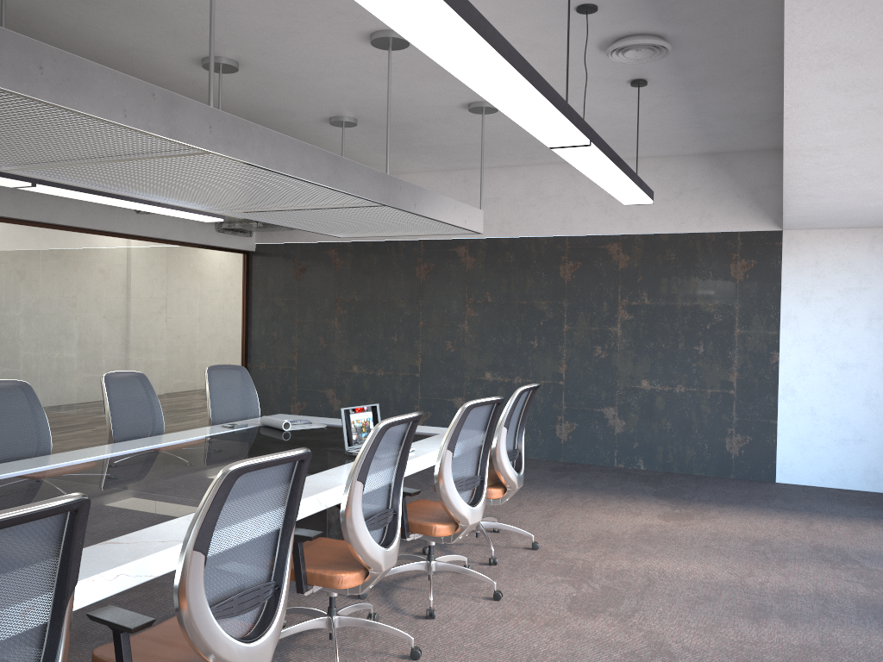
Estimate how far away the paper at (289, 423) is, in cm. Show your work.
Opposite edges: (259, 421), (326, 425)
Actual size ≈ 50.5 cm
Size in pixels = √((326 − 259)² + (425 − 421)²) = 67 px
Focal length ≈ 760 px
Depth = focal length × actual size ÷ size in pixels = 760 × 50.5 ÷ 67 = 572.8 cm
